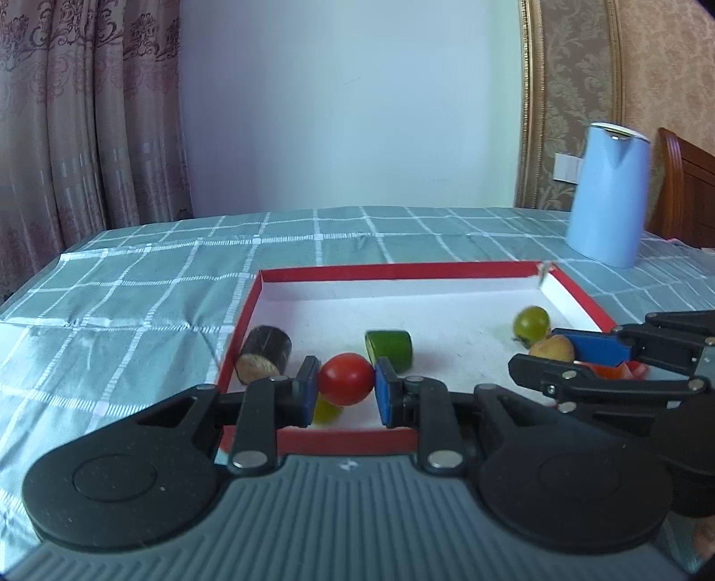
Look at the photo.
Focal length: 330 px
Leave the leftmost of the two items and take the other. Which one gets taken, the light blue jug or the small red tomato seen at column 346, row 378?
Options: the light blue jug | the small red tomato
the light blue jug

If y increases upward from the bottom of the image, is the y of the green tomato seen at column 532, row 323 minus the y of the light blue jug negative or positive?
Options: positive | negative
negative

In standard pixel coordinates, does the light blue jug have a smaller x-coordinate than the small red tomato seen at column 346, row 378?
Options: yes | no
no

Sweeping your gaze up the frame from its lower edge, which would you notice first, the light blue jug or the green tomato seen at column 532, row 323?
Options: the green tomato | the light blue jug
the green tomato

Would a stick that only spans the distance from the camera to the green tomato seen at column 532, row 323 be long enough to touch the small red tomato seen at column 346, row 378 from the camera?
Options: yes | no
yes

